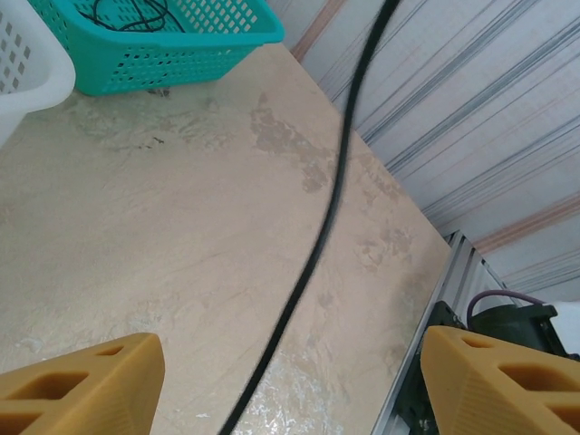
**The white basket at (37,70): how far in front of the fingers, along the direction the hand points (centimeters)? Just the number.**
18.2

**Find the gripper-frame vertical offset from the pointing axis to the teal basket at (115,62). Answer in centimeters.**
up: 5.7

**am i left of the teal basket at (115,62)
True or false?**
false

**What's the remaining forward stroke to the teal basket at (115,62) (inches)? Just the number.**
10.5

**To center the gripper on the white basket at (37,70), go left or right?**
left

